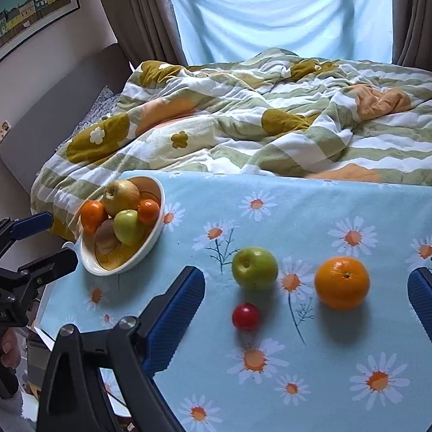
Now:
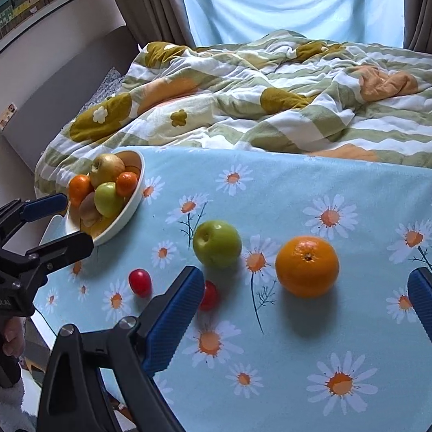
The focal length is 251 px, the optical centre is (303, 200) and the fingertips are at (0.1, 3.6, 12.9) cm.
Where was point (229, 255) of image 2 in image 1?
[268, 279]
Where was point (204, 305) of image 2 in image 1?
[245, 327]
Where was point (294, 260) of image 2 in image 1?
[335, 279]
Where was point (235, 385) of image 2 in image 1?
[284, 396]
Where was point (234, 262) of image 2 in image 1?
[272, 285]
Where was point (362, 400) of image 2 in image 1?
[398, 392]
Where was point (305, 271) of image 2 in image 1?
[345, 288]
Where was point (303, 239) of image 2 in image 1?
[338, 259]
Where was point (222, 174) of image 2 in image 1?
[245, 200]
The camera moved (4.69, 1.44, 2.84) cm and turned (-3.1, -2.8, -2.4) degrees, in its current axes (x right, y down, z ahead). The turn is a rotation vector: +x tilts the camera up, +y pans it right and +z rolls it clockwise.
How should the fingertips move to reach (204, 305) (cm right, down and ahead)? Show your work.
Same point in image 1: (245, 327)
Lens distortion: too large to triangulate
Estimated depth ≈ 22.5 cm
Right of the camera ≈ -10.2 cm
Down from the camera ≈ 10.7 cm
From the fingertips = (right, down, depth) - fingertips = (-10.2, 10.7, 22.5) - (0.1, 3.6, 12.9) = (-10.3, 7.1, 9.6) cm
Between the fingers? no
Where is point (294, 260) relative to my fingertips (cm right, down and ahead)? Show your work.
Same point in image 1: (335, 279)
Lens distortion: small
Corrected for the turn = (335, 279) rotated by (3.1, 2.8, 2.4) degrees = (344, 266)
Shift in x = 344 - 294 = 50 px
Pixels from centre = 344 - 303 = 41 px
Depth = (focal length × move right - pixels from centre × move ahead) / shift = (251 × 4.69 - 41 × 2.84) / 50 = (1177.19 - 116.44) / 50 = 1060.75 / 50 = 21.2 cm
Right of the camera = (x - centre x) × depth / focal length = (294 - 303) × 21.2 / 251 = -0.8 cm
Down from the camera = (y - centre y) × depth / focal length = (260 - 200) × 21.2 / 251 = 5.1 cm
From the fingertips = (right, down, depth) - fingertips = (-0.8, 5.1, 21.2) - (0.1, 3.6, 12.9) = (-0.9, 1.5, 8.3) cm
Between the fingers? no
